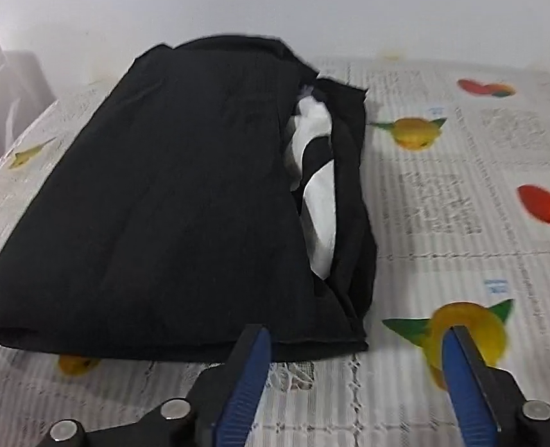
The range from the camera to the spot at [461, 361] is 3 in.
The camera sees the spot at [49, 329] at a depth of 8 in.
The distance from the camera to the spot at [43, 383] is 8 in.
